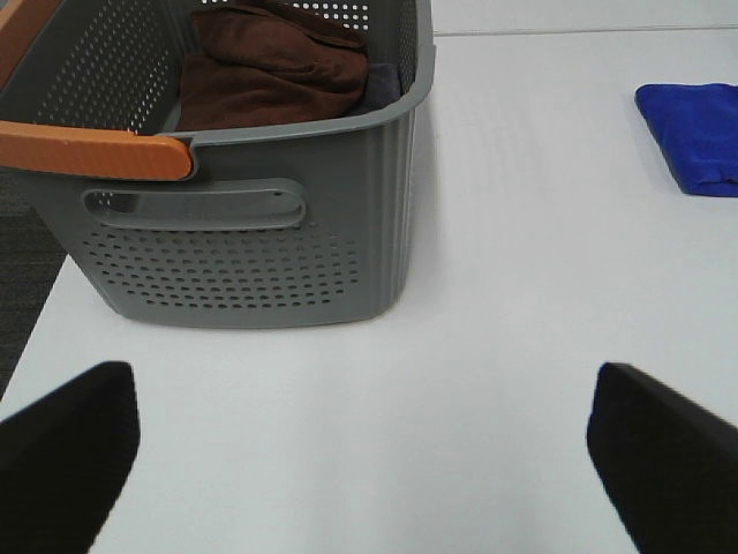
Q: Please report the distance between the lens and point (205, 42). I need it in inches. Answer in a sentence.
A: I'd say 21.3 in.
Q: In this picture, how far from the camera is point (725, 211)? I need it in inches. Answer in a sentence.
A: The camera is 18.4 in from point (725, 211).
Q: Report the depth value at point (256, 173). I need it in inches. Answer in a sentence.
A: The camera is 11.2 in from point (256, 173).
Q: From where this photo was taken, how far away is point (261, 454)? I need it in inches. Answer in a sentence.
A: I'd say 14.2 in.
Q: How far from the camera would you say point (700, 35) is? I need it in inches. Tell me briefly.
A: Close to 24.7 in.
